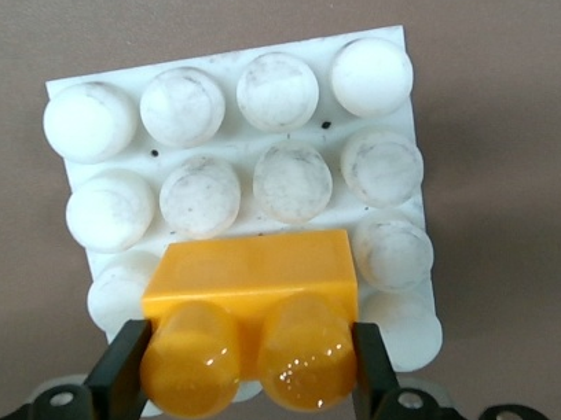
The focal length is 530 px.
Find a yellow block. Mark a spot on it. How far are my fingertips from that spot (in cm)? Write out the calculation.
Where the fingertips would meet: pixel (251, 348), depth ≈ 16.4 cm
Yellow block: pixel (260, 306), depth ≈ 15.2 cm
Ahead = object depth - fingertip depth = 15.2 - 16.4 = -1.2 cm
Right of the fingertips ≈ 0.3 cm
Down from the fingertips ≈ -1.7 cm
Distance = sqrt(ahead^2 + right^2 + down^2) = sqrt((-1.2)^2 + 0.3^2 + (-1.7)^2) = 2.1 cm
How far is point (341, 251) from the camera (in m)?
0.170
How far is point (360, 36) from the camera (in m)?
0.191
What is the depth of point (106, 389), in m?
0.121
